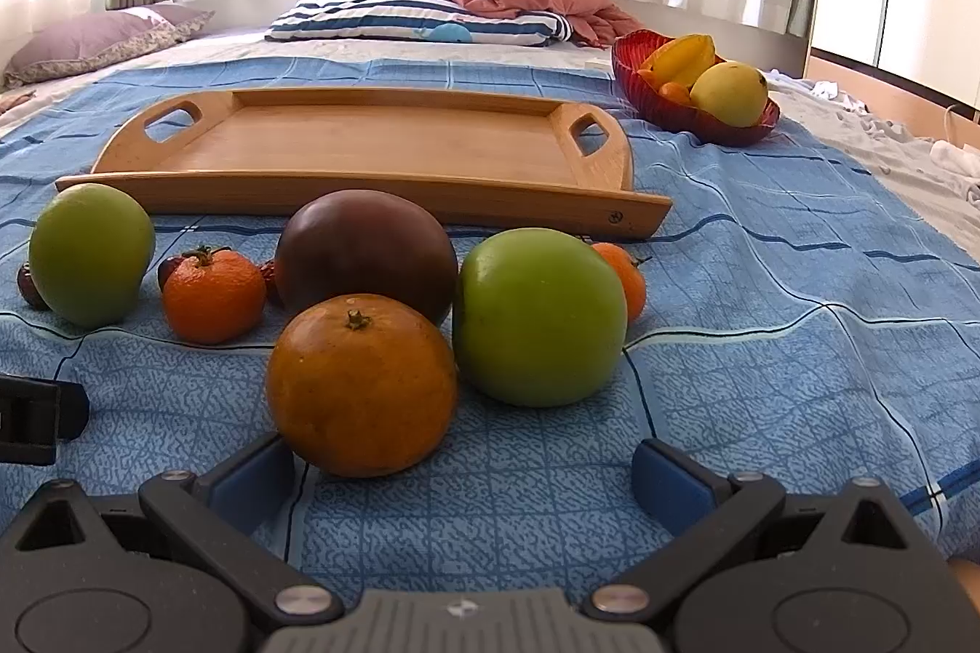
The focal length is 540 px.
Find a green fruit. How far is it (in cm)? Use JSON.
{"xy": [537, 327], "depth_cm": 15.4}
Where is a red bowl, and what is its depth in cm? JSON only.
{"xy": [703, 126], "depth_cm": 51.4}
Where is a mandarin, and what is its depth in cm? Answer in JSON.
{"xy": [214, 294], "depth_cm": 18.1}
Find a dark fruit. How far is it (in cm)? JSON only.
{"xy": [366, 262], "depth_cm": 16.8}
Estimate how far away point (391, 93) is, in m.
0.480
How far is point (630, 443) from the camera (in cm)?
15.7
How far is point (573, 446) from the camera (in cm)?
15.6
